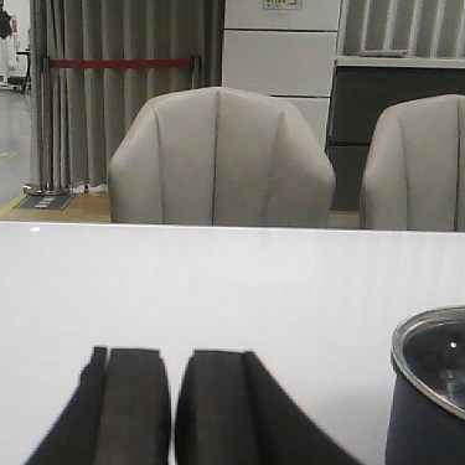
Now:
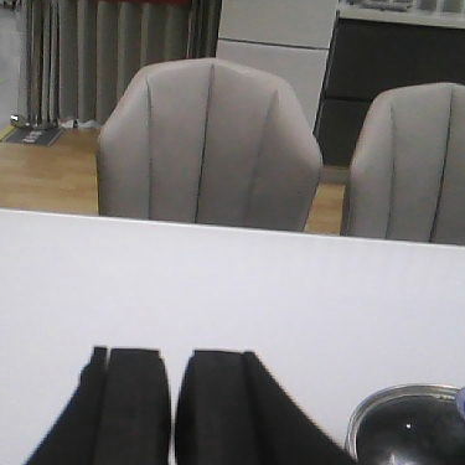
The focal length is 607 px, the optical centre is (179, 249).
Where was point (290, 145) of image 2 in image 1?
[301, 161]
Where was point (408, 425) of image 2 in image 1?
[453, 345]
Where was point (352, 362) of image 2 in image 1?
[387, 326]
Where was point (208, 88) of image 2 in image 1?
[216, 113]
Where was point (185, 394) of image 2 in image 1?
on the gripper
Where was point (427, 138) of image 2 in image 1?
[437, 147]
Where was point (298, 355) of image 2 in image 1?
[328, 322]
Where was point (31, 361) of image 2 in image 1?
[48, 337]
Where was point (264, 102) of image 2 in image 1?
[272, 123]
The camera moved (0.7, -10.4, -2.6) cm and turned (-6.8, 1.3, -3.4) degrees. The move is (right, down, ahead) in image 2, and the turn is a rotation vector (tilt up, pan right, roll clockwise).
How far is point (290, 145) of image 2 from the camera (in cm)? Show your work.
Same point in image 1: (301, 161)
Lens distortion: small
Without the rotation = (301, 161) rotated by (6.8, -1.3, 3.4) degrees = (297, 94)
Parallax in y = 94 − 145 = -51 px
Pixels from centre = 94 − 249 = -155 px
Depth = (focal length × move down − pixels from centre × move ahead) ÷ parallax = (607 × (-10.4) − (-155) × (-2.6)) ÷ (-51) = (-6312.8 − 403) ÷ (-51) = -6715.8 ÷ (-51) = 131.7 cm
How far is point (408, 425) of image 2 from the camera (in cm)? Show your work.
Same point in image 1: (453, 345)
Lens distortion: small
Without the rotation = (453, 345) rotated by (6.8, -1.3, 3.4) degrees = (429, 287)
Parallax in y = 287 − 425 = -138 px
Pixels from centre = 287 − 249 = 38 px
Depth = (focal length × move down − pixels from centre × move ahead) ÷ parallax = (607 × (-10.4) − 38 × (-2.6)) ÷ (-138) = (-6312.8 − (-98.8)) ÷ (-138) = -6214 ÷ (-138) = 45.0 cm
